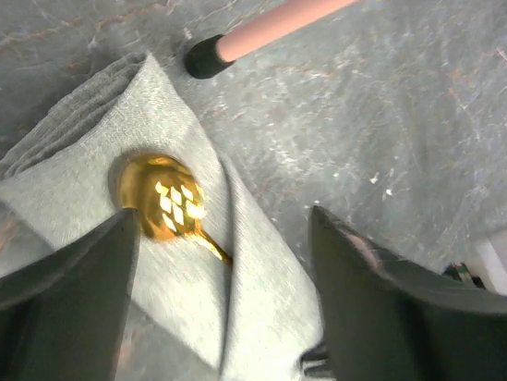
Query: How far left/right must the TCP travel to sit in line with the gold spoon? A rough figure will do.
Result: Left 3 centimeters.
